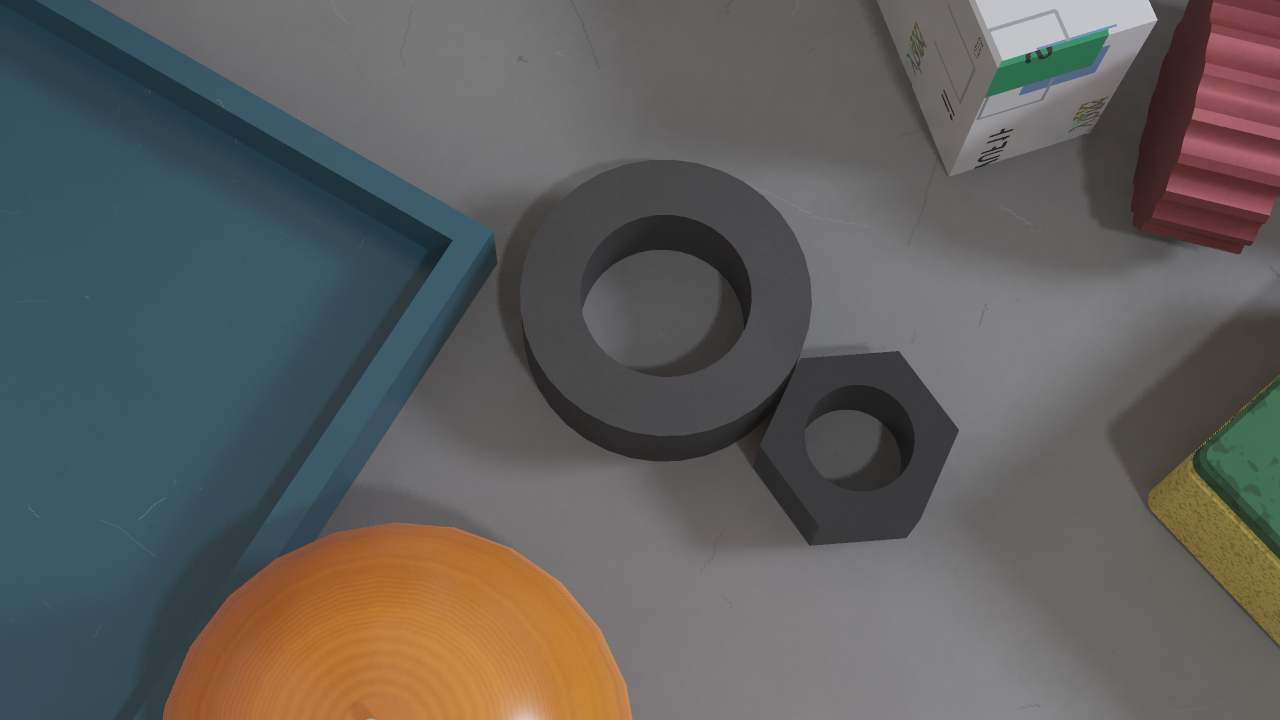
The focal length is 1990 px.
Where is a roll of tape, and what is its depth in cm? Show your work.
Pixel: (692, 227)
Opposite edges: (666, 160), (666, 460)
Apparent size = 460 - 160 = 300 px
Real size ≈ 5.7 cm
Distance = focal length * real size / apparent size = 1990 * 5.7 / 300 = 37.8 cm
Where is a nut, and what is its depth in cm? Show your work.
Pixel: (879, 398)
Opposite edges: (811, 545), (898, 351)
Apparent size = sqrt((898 - 811)^2 + (545 - 351)^2) = 213 px
Real size ≈ 3.9 cm
Distance = focal length * real size / apparent size = 1990 * 3.9 / 213 = 36.4 cm
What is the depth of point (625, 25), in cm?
40.8
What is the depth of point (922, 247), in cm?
39.5
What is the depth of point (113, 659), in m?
0.364
